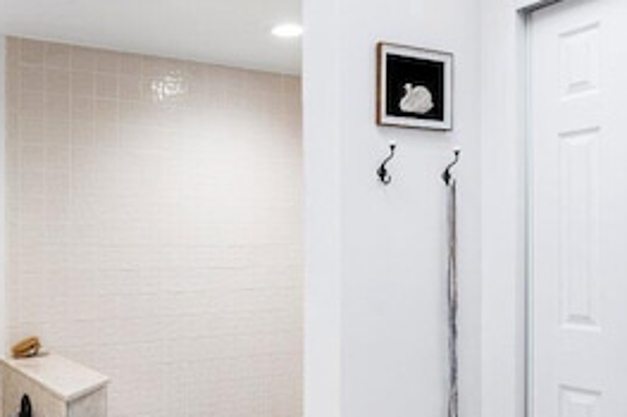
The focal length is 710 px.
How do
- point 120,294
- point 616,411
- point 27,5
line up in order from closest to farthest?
1. point 616,411
2. point 27,5
3. point 120,294

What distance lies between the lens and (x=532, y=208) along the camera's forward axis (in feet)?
7.98

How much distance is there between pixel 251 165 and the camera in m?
3.44

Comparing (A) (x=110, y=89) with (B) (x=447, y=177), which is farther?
(A) (x=110, y=89)

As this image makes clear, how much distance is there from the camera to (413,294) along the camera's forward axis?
232 centimetres

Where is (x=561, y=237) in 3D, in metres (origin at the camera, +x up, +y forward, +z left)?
(-0.10, 2.34, -0.76)

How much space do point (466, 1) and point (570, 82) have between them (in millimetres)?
456

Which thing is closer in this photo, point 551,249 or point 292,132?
point 551,249

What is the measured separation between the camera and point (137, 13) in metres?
2.70

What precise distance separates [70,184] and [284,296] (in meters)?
1.17

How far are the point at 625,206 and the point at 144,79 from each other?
2.02m

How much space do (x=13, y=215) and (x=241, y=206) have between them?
1.05 m

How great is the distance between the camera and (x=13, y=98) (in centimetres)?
291

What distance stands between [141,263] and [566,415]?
1.80m

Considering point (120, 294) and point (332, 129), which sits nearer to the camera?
point (332, 129)

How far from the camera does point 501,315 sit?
95.8 inches

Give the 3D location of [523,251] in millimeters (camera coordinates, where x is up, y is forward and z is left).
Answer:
(-148, 2430, -673)

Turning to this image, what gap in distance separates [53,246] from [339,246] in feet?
4.67

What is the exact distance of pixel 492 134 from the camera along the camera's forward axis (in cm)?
250

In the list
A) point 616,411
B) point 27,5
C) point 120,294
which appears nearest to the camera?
point 616,411

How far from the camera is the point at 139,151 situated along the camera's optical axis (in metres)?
3.15

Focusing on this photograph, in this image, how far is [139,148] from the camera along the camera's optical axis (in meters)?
3.15

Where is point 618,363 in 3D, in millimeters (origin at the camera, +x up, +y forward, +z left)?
(-458, 2168, -875)
